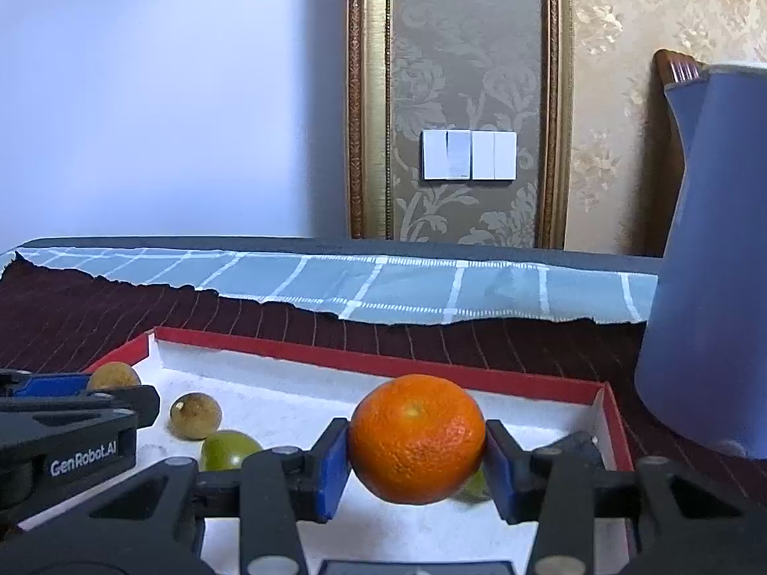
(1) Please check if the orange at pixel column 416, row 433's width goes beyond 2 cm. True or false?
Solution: True.
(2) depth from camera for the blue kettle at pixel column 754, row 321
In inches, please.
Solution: 9.0 in.
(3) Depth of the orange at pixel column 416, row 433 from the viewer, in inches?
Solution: 4.8 in.
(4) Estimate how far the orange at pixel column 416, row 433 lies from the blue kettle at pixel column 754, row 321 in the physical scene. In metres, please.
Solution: 0.220 m.
